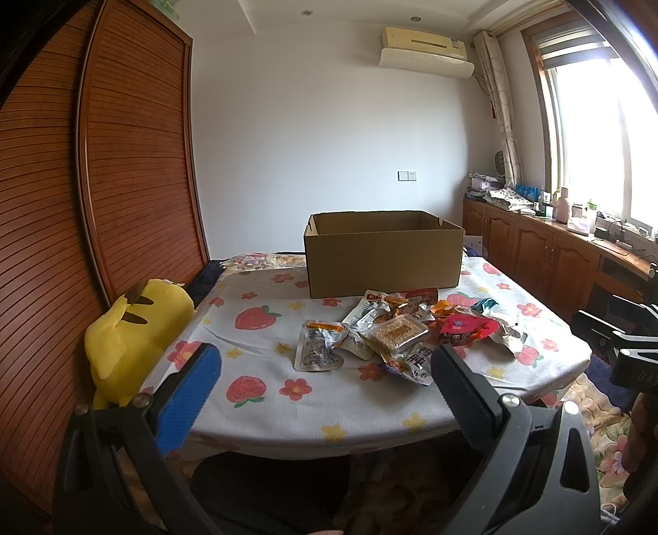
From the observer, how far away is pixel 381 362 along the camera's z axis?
305 millimetres

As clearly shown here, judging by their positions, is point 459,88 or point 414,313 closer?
point 414,313

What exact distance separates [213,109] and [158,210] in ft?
5.13

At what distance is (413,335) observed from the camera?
319mm

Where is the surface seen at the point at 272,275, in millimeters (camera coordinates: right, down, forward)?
(-131, 7, 605)

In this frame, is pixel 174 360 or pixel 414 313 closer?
pixel 174 360

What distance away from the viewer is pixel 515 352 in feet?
0.86

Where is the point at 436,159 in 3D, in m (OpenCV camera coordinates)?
(1.002, -1.028, 1.977)

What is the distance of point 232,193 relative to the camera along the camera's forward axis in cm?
207.8

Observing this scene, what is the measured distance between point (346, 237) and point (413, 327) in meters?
0.19

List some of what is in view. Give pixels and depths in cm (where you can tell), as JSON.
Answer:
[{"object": "flowered cloth", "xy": [263, 371], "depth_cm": 30.2}, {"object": "wooden sliding doors", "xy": [103, 185]}, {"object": "silver packet", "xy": [319, 350], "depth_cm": 31.5}, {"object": "open cardboard box", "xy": [383, 257], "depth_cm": 44.8}, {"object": "yellow plush toy", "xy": [136, 333], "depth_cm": 49.3}]

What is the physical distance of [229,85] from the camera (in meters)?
1.67

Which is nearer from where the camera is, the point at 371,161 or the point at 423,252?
the point at 423,252

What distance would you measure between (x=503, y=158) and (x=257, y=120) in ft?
7.44

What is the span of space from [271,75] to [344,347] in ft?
7.56

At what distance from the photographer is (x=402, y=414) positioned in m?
0.22

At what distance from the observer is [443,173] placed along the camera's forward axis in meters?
2.02

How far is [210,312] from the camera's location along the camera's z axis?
442 millimetres
